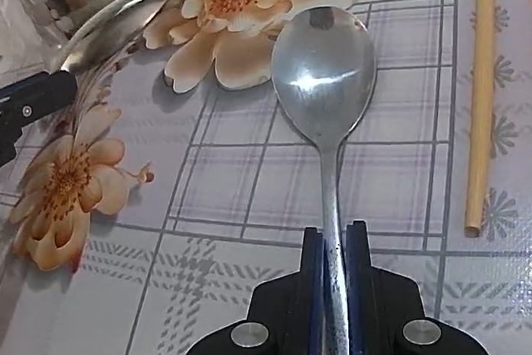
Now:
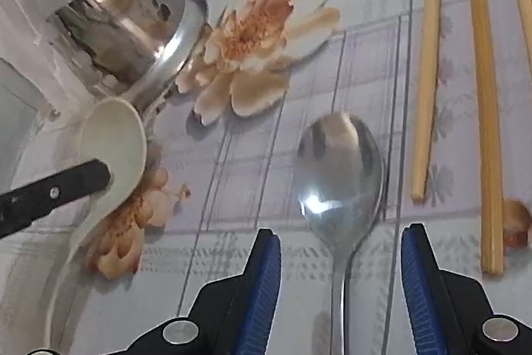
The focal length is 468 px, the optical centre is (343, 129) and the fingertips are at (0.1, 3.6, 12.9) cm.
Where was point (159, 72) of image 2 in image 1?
[124, 21]
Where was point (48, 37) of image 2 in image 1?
out of view
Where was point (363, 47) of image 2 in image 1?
[394, 26]
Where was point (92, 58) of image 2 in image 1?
out of view
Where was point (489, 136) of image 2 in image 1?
out of view
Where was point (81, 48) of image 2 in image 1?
out of view
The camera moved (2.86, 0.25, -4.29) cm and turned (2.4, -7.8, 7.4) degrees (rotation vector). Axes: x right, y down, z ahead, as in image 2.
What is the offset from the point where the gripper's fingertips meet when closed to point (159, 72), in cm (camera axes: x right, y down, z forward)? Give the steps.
Same point in image 1: (124, 21)
Lens distortion: too large to triangulate
Depth by eye ≈ 28.7 cm
Right of the camera ≈ -12.0 cm
Down from the camera ≈ -3.7 cm
Offset = (right, down, depth) - fingertips = (-12.0, -3.7, 28.7) - (0.1, 3.6, 12.9) = (-12.1, -7.3, 15.8) cm
Is that point where the fingertips would close? no
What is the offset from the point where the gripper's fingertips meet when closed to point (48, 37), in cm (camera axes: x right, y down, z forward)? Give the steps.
Same point in image 1: out of view, so can't triangulate
Depth by eye ≈ 22.8 cm
Right of the camera ≈ -17.1 cm
Down from the camera ≈ -5.3 cm
Offset = (right, down, depth) - fingertips = (-17.1, -5.3, 22.8) - (0.1, 3.6, 12.9) = (-17.2, -8.9, 9.9) cm
Is that point where the fingertips would close? no
